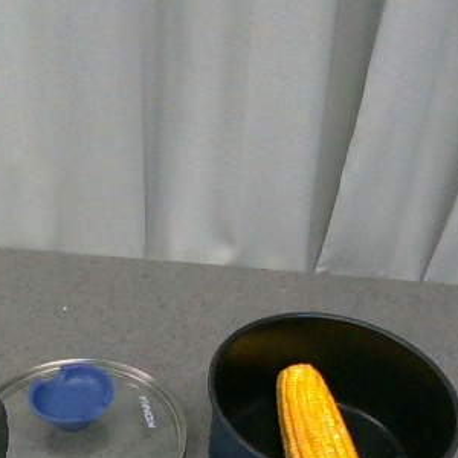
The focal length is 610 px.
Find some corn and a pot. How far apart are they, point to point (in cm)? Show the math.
Corn: at (319, 449), depth ≈ 39.6 cm
Pot: at (399, 400), depth ≈ 47.9 cm
Offset across the image ≈ 8.1 cm
Depth offset = 47.9 - 39.6 = 8.3 cm
Distance = √(offset across the image² + depth offset²) = √(8.1² + 8.3²) = 11.6 cm
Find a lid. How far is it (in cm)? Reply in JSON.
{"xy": [96, 449], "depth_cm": 47.1}
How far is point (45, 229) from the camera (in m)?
0.711
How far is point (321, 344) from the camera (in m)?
0.495
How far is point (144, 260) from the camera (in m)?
0.718
